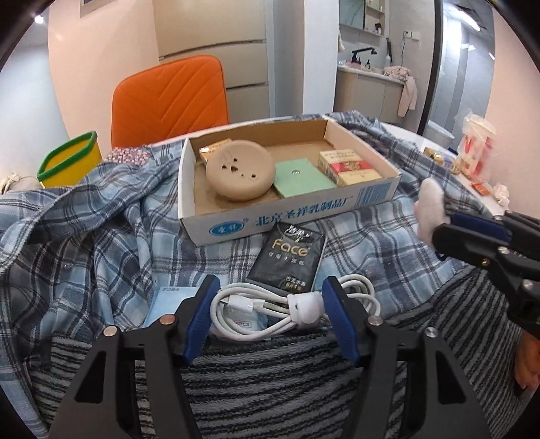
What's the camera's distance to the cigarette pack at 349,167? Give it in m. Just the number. 0.242
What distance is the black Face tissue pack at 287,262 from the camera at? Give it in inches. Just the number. 6.2
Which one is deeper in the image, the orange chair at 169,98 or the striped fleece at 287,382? orange chair
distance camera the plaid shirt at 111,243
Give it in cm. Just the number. 17.7
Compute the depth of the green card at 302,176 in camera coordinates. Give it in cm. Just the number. 25.7
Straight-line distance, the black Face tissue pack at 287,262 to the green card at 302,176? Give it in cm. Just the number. 13.8
